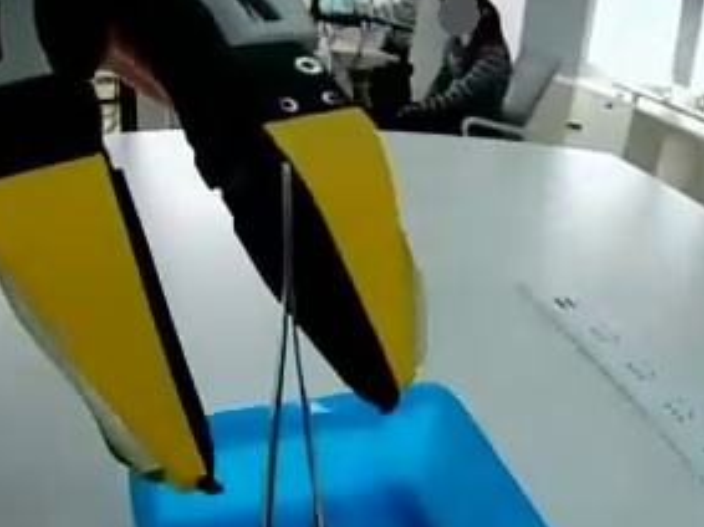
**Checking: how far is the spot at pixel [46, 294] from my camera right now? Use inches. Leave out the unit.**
2.4

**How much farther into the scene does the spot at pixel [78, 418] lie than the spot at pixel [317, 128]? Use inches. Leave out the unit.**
5.1

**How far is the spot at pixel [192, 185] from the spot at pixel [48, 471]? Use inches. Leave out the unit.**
14.0

